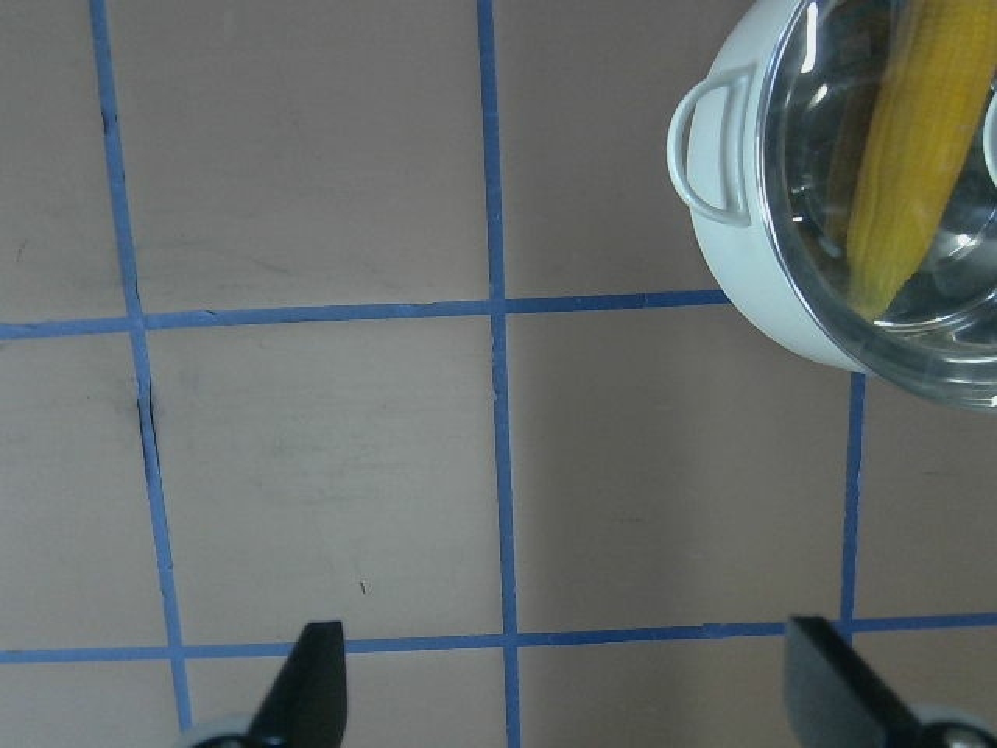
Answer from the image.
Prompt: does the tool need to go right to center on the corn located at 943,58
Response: Yep

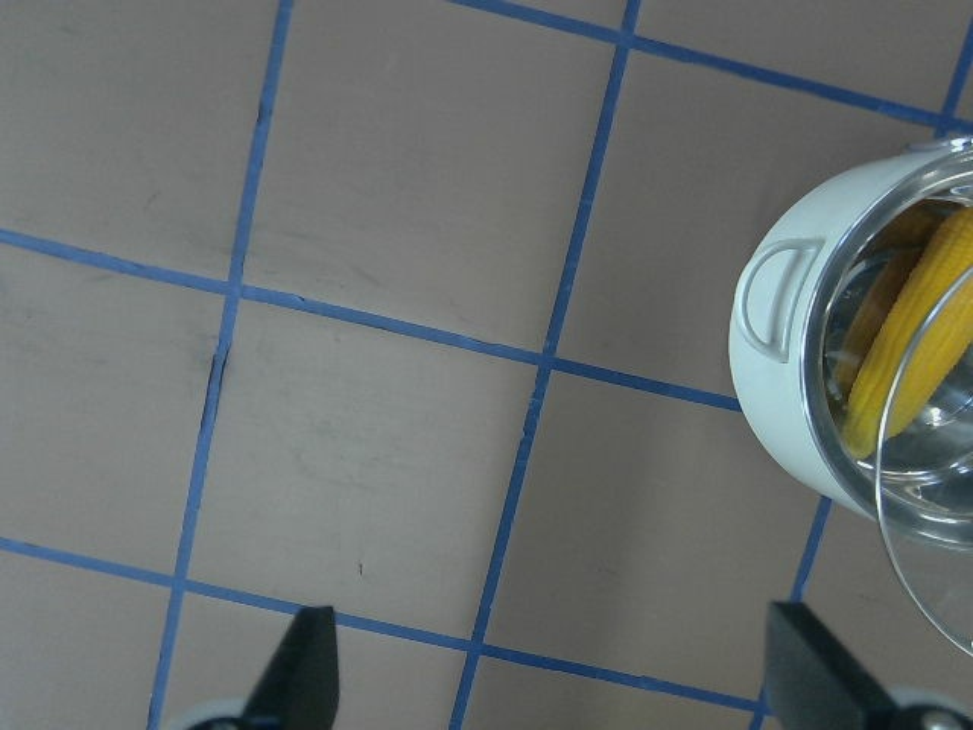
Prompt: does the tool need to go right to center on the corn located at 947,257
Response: Yep

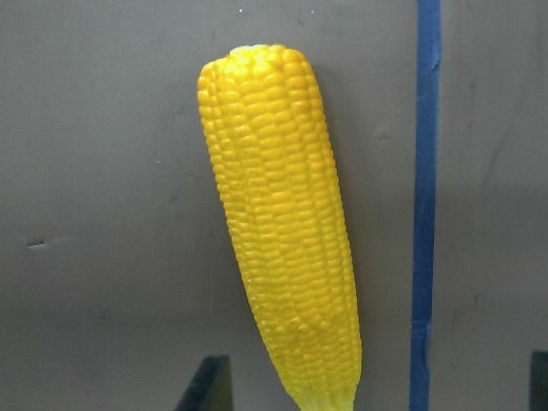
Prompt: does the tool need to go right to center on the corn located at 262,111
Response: Nope

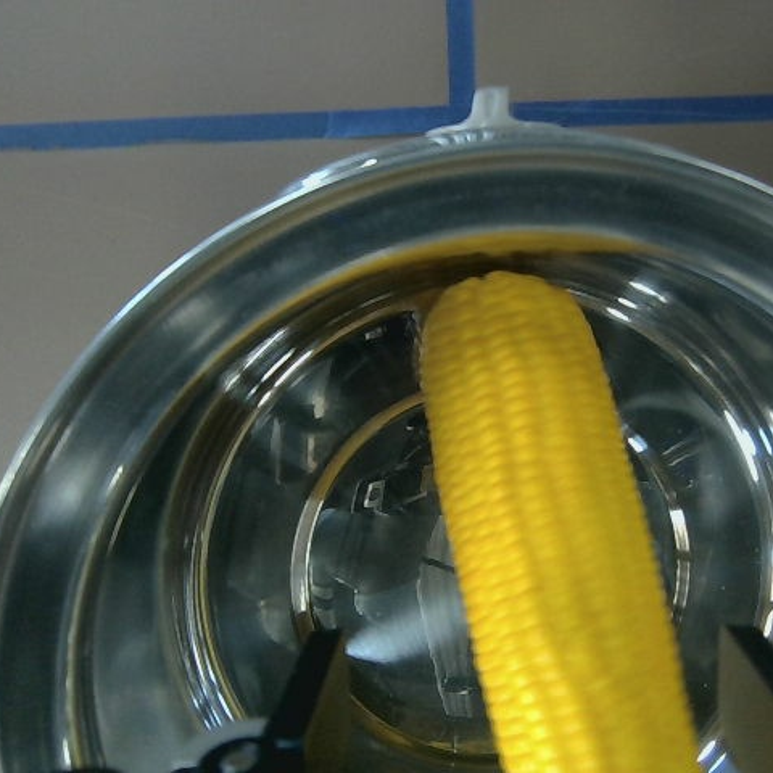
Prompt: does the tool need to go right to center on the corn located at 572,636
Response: Yep

